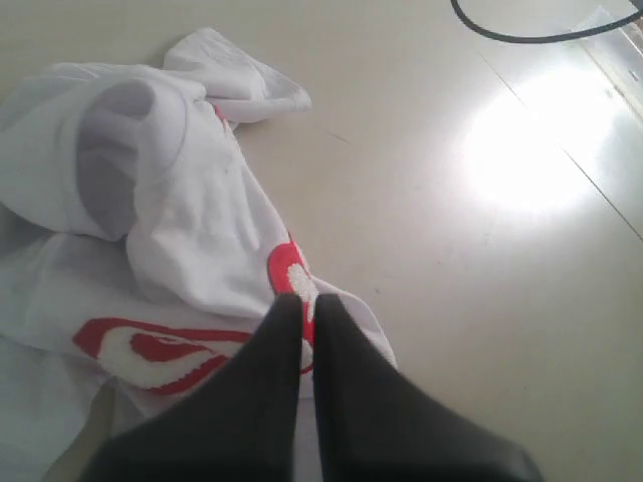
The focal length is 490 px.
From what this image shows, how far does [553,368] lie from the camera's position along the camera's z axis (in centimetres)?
47.0

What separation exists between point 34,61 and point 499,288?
44.0 cm

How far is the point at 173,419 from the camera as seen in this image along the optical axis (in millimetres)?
63

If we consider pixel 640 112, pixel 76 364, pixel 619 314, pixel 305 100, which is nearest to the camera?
pixel 76 364

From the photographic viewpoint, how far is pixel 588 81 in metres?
0.95

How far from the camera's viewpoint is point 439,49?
69.5cm

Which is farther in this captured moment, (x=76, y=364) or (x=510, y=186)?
(x=510, y=186)

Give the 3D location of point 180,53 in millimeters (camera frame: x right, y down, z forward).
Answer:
(-110, -130, 393)

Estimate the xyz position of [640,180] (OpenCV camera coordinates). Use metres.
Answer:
(0.530, -0.063, 0.824)

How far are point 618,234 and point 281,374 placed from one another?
0.73 m

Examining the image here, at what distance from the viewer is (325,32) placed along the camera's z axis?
56.2 centimetres

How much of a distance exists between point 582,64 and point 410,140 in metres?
0.65

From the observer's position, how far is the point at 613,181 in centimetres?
76.8

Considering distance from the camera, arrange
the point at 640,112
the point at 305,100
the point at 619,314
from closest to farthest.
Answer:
the point at 305,100 → the point at 619,314 → the point at 640,112

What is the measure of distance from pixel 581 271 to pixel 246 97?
0.44 meters

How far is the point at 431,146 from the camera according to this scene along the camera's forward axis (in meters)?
0.56

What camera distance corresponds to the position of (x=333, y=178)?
44.7cm

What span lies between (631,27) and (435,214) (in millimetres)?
977

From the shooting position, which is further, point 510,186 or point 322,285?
point 510,186

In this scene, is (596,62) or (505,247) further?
(596,62)

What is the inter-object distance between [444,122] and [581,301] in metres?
0.26

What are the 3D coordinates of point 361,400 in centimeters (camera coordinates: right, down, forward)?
(0.6, 2.5, 6.8)

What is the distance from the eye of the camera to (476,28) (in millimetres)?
805
